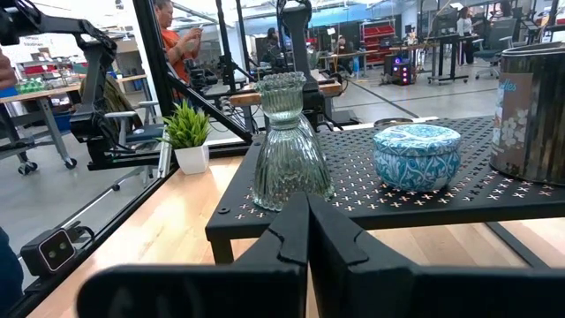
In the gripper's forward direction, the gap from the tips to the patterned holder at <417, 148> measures 3.4 inches.
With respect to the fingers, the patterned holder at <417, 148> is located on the right.
